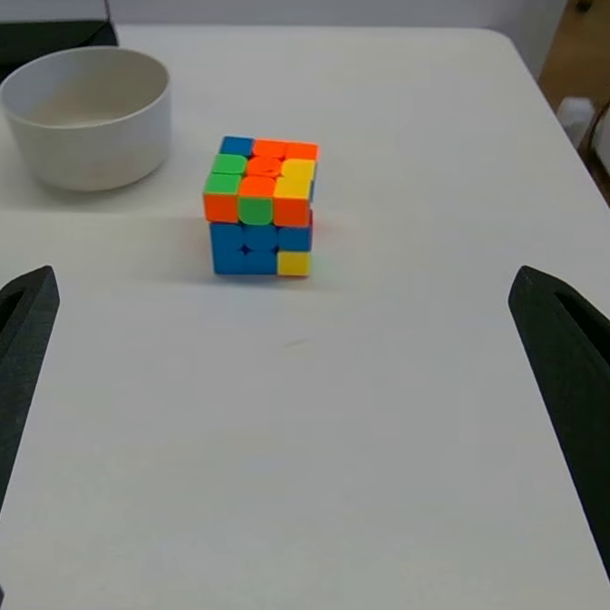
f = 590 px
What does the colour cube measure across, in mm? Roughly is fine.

57

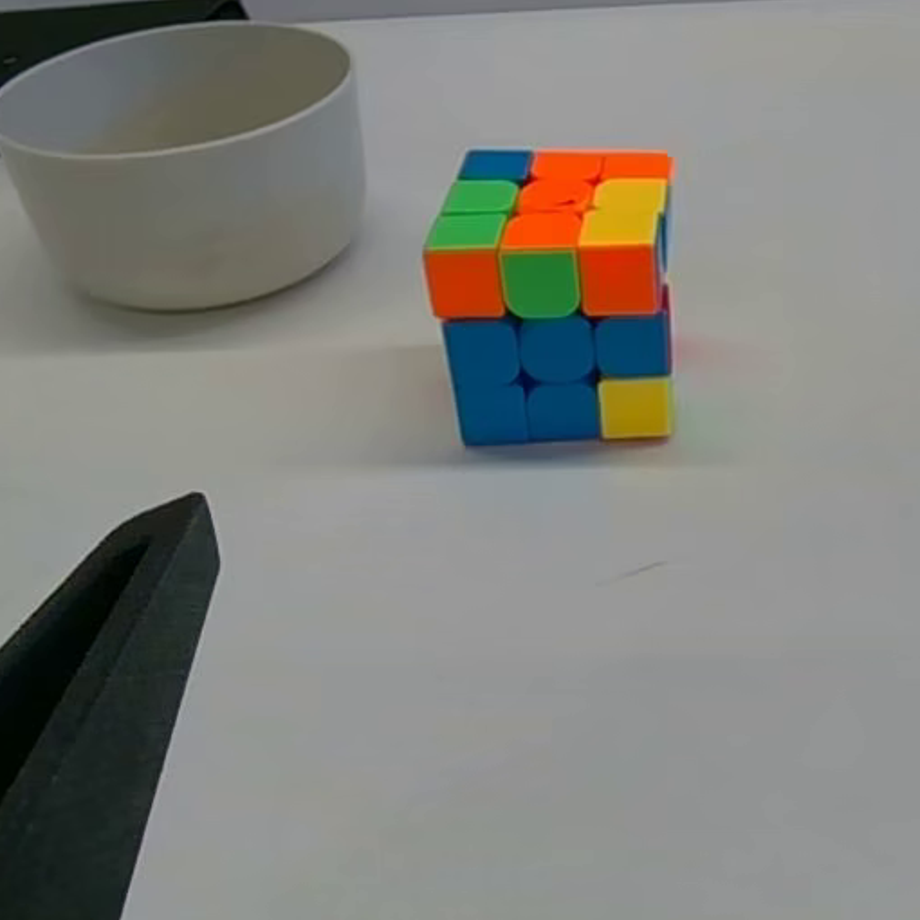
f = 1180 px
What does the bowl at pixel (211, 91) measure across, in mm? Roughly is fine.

103

